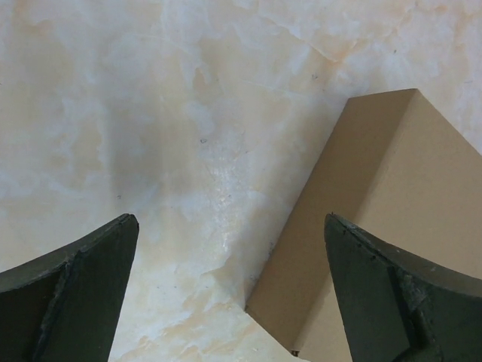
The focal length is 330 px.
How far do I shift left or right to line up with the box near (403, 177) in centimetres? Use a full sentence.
The lateral offset of the box from the gripper fingertips is 11.2 centimeters right.
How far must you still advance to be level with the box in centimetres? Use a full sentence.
Looking down the gripper's axis, the fingertips are behind the box by 5.5 centimeters.
